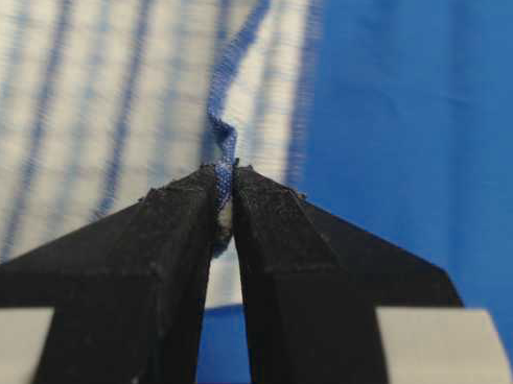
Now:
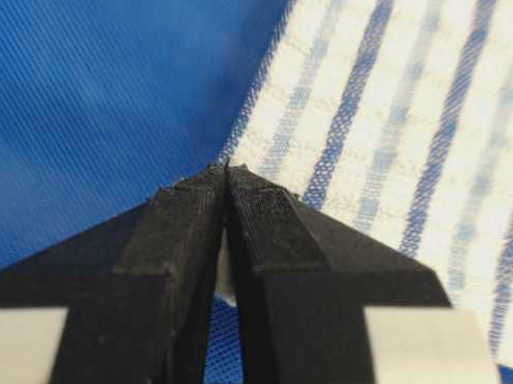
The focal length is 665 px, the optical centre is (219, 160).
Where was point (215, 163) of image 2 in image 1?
moved
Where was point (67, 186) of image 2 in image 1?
out of view
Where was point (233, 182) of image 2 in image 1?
on the gripper
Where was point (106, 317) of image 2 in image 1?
on the gripper
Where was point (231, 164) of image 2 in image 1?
moved
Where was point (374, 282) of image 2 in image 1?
on the gripper
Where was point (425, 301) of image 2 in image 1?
on the gripper
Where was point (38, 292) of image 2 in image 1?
on the gripper
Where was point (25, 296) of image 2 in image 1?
on the gripper
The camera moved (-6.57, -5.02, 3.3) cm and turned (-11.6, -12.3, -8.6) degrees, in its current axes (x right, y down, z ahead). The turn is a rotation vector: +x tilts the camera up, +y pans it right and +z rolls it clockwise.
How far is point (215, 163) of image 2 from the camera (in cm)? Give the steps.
Same point in image 1: it moved, so can't triangulate
Depth by eye ≈ 16.7 cm
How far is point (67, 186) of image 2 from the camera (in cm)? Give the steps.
Same point in image 1: out of view, so can't triangulate
Depth by eye ≈ 16.9 cm
